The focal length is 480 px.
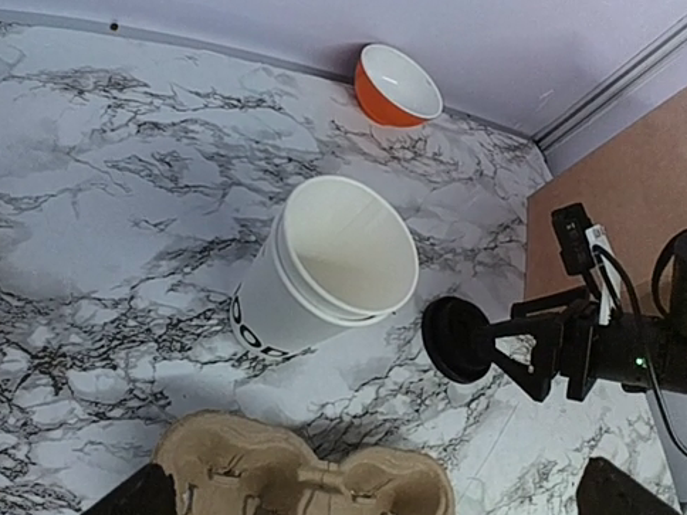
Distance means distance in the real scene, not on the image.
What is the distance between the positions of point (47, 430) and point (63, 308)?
0.263 ft

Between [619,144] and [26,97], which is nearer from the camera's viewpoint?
[26,97]

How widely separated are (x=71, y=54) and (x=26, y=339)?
0.861 feet

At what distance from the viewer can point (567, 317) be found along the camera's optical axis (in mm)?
324

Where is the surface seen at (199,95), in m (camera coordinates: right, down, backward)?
(-0.139, -0.153, -0.426)

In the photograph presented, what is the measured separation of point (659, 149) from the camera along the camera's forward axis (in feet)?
1.536

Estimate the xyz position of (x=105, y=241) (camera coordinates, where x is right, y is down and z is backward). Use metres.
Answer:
(-0.170, -0.010, -0.315)

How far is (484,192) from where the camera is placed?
0.621m

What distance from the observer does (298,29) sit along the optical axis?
50.6 centimetres

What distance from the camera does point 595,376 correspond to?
0.332m

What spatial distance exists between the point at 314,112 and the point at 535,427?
1.363 ft

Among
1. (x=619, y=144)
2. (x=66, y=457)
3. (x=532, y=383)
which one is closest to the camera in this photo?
(x=66, y=457)

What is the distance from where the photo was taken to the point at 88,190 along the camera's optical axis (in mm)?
324

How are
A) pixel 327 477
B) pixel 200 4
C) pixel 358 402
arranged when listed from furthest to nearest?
pixel 200 4
pixel 358 402
pixel 327 477

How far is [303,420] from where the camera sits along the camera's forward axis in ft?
1.103

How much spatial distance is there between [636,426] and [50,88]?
810 mm

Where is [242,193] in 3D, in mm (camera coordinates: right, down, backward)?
(-87, -54, -402)

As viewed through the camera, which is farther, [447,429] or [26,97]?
[447,429]

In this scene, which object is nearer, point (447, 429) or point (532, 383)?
point (532, 383)

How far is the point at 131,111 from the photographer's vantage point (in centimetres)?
37.6

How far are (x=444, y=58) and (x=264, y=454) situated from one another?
547 millimetres

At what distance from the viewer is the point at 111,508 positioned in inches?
2.93

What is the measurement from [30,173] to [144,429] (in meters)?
0.201
